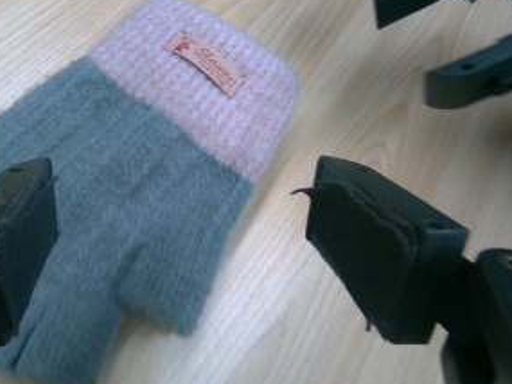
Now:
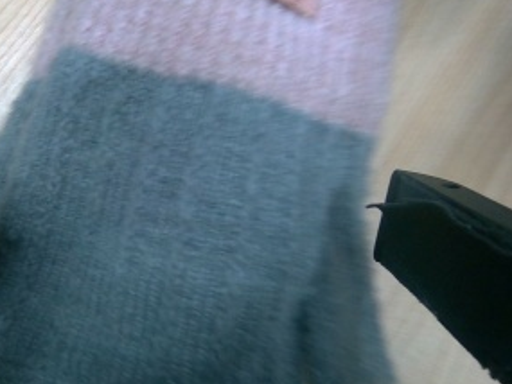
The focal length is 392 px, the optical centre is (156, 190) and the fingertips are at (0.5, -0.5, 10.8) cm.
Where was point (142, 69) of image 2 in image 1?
[119, 86]
